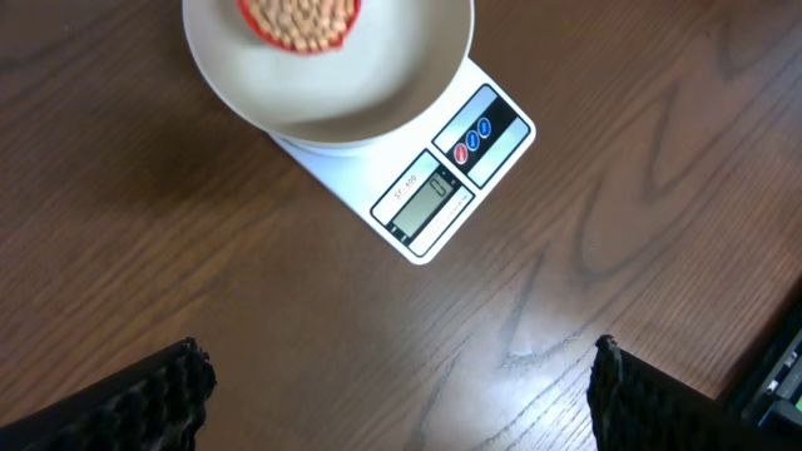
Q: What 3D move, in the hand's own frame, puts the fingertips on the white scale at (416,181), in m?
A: You'd move 0.011 m to the right, 0.036 m down and 0.228 m forward.
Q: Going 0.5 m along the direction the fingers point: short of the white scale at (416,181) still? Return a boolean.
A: false
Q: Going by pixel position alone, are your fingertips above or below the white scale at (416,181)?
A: The fingertips appear below the white scale at (416,181) in the 2D image.
